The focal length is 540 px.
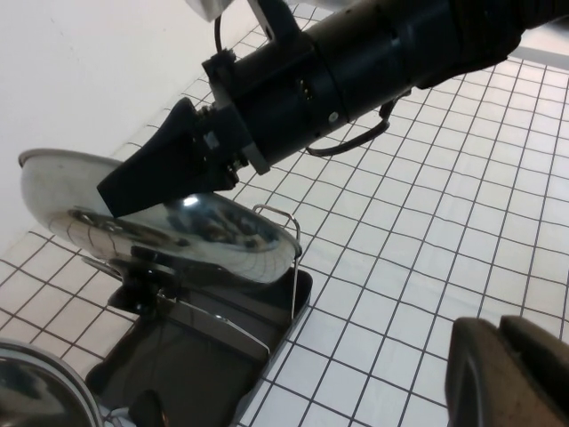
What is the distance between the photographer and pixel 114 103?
29.11 inches

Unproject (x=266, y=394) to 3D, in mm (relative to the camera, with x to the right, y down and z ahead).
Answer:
(-15, 172, 534)

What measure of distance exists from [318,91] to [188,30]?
619 mm

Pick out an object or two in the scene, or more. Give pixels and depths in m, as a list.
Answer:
- lid (159, 228): 0.357 m

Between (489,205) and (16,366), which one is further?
(489,205)

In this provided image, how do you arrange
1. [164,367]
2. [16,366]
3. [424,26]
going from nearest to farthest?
1. [424,26]
2. [16,366]
3. [164,367]

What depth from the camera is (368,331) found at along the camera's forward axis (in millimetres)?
585

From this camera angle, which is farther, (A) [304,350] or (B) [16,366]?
(A) [304,350]

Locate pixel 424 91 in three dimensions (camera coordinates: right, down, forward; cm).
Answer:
(25.2, -22.8, 94.7)

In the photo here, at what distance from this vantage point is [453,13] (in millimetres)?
295

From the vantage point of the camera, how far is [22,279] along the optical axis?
2.149ft

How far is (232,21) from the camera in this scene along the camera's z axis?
1.029 meters

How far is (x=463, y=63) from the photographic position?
1.032 ft

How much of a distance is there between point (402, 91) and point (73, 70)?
0.478 metres

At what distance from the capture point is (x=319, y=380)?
544 millimetres

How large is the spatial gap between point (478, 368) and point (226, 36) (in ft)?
3.329

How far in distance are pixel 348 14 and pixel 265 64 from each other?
0.182 feet

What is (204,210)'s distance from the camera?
0.356 meters
